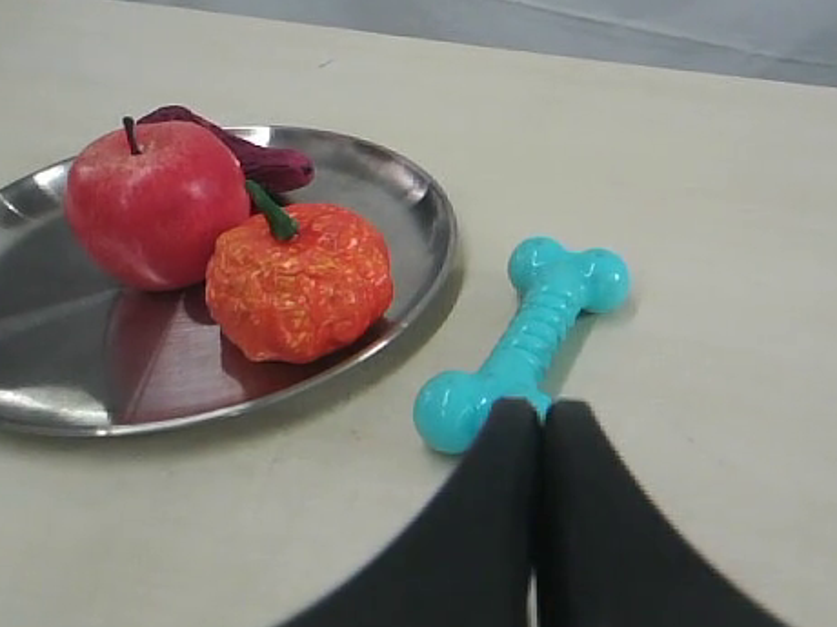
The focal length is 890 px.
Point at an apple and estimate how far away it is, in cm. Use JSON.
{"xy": [155, 193], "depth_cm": 38.8}
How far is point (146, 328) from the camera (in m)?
0.400
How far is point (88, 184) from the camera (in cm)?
39.4
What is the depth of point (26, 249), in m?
0.451
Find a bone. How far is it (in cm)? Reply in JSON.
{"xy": [561, 284], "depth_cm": 39.6}
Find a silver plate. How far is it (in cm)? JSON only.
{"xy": [59, 353], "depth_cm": 38.6}
